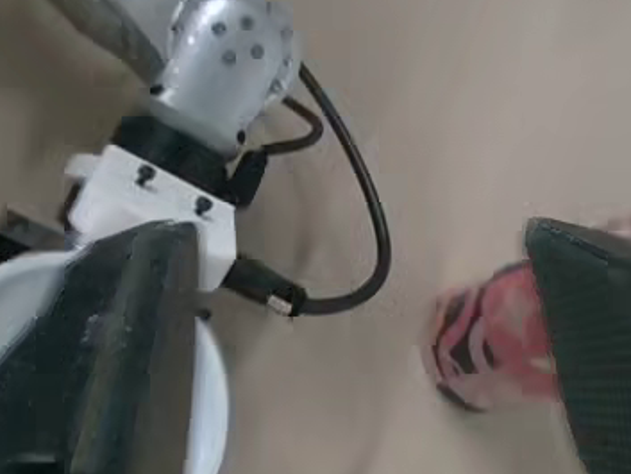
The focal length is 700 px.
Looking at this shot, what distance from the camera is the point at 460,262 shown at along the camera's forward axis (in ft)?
1.264

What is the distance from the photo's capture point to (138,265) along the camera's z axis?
79mm

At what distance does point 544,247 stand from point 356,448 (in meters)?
0.245

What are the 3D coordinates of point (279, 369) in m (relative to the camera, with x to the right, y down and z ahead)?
(-0.017, 0.059, 0.322)

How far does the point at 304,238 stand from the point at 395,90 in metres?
0.113

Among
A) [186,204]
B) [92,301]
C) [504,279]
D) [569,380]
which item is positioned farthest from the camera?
[504,279]

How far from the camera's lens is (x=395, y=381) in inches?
13.66

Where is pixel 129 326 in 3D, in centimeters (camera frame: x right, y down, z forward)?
(-1.8, 0.9, 6.9)

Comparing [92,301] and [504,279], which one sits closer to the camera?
[92,301]

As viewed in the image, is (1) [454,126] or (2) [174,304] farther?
(1) [454,126]

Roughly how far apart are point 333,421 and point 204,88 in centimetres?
16.4

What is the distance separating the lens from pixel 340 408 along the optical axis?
33.0 centimetres

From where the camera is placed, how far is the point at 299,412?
32.0 centimetres

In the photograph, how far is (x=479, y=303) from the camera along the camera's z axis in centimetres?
33.0

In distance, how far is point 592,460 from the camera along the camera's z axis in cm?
8.6

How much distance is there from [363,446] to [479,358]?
6.7 centimetres

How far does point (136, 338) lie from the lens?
0.221ft

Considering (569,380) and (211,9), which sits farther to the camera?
(211,9)

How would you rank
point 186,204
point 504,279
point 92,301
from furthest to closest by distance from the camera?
point 504,279 > point 186,204 > point 92,301

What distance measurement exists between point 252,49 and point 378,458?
0.194m

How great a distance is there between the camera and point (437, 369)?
35.7 cm

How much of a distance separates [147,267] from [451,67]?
1.245ft

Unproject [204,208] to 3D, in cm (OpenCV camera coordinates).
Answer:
(-3.5, -0.9, 21.8)
